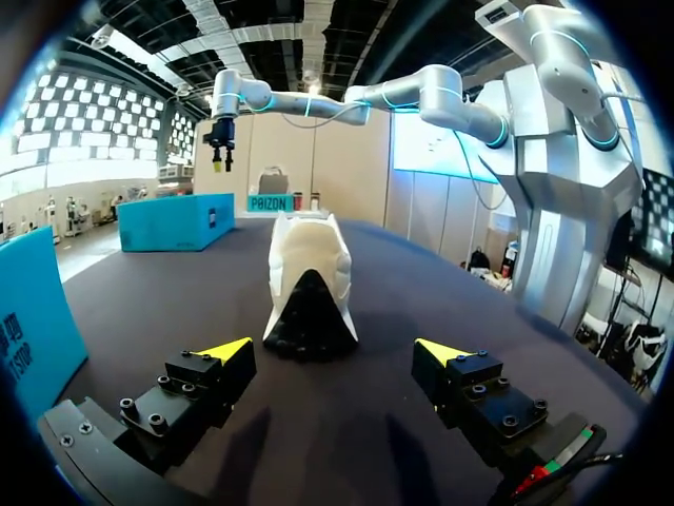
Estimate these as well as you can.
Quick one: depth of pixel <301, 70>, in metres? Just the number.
4.211

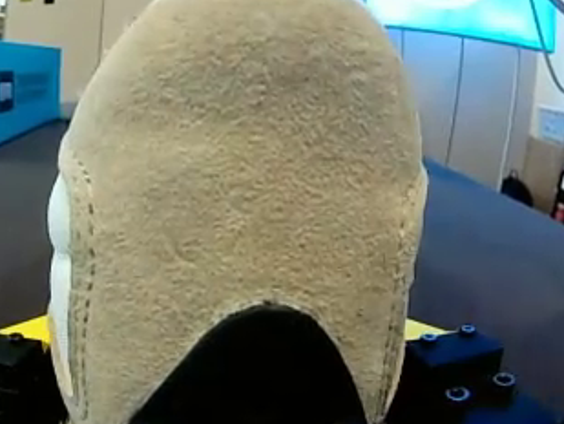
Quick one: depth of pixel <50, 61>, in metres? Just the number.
0.551

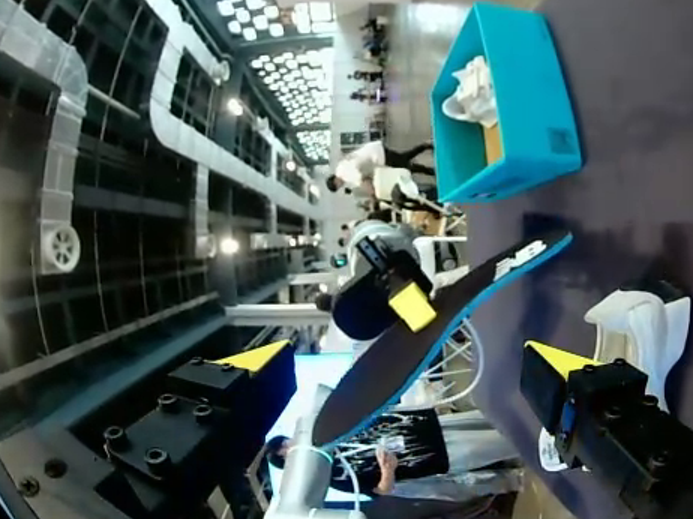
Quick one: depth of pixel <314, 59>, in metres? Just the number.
6.788

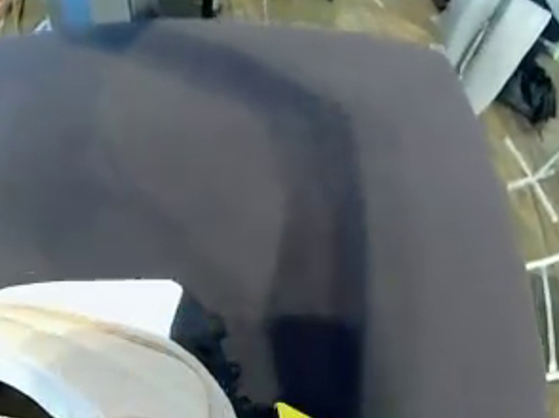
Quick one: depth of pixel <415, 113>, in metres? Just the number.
0.582

